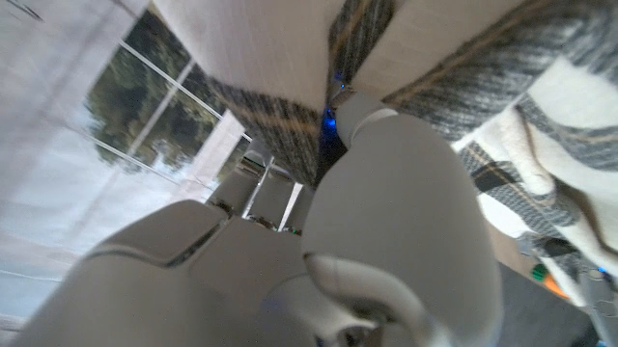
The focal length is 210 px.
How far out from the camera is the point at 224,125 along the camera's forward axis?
0.387 meters

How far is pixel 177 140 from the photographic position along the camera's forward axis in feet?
1.176

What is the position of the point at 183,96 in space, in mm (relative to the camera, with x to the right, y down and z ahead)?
(-209, -126, 348)

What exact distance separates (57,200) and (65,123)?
4.08 inches

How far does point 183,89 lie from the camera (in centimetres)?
34.5

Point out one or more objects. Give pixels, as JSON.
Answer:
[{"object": "cloth", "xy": [435, 48]}]

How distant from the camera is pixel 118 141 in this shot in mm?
325

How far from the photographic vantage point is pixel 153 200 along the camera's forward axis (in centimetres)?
36.4

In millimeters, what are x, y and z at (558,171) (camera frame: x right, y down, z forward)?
(228, -8, 200)

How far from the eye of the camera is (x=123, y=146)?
1.079ft

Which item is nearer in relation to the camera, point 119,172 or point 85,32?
point 85,32

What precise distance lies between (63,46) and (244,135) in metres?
0.244

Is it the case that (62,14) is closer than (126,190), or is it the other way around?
(62,14)

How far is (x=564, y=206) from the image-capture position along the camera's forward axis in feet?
0.777

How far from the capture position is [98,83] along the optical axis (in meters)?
0.299

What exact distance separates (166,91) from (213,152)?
0.110 metres

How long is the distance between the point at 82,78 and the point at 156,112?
3.38 inches
